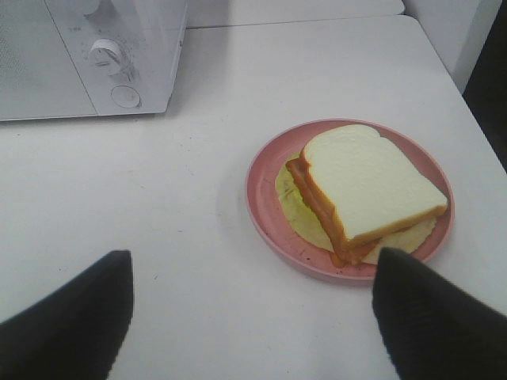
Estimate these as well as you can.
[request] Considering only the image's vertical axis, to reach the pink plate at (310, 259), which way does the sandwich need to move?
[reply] down
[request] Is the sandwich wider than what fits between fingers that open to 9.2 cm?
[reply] Yes
